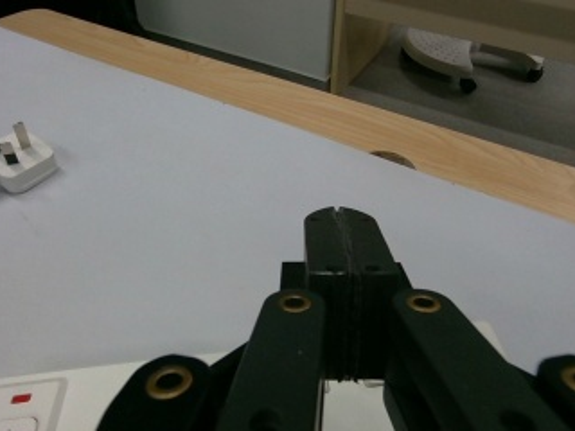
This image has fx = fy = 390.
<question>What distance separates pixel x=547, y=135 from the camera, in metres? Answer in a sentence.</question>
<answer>The camera depth at pixel x=547, y=135 is 1.37 m.</answer>
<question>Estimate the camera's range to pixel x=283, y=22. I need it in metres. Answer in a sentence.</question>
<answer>Pixel x=283, y=22 is at a depth of 1.40 m.</answer>
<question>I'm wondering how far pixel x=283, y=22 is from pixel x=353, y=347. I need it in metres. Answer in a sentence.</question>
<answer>From pixel x=353, y=347 to pixel x=283, y=22 it is 1.51 m.</answer>
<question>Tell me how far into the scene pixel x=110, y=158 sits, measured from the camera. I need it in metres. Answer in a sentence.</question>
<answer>Looking through the camera, pixel x=110, y=158 is about 0.29 m away.</answer>
